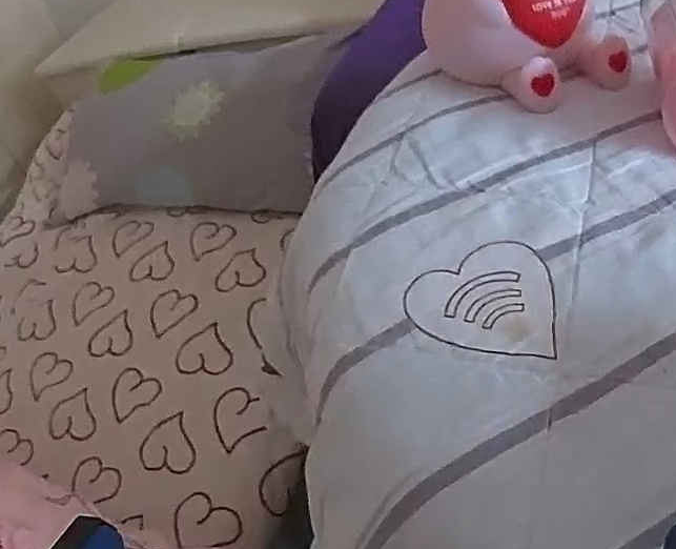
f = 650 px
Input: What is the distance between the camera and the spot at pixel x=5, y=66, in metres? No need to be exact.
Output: 1.70 m
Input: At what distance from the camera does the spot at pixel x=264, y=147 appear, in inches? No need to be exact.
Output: 40 in
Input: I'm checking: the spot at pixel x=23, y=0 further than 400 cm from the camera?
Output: No
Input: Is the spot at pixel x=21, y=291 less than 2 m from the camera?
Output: Yes
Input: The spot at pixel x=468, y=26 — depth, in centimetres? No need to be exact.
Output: 35 cm
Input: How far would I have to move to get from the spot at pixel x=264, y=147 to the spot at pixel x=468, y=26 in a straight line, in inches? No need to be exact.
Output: 27 in
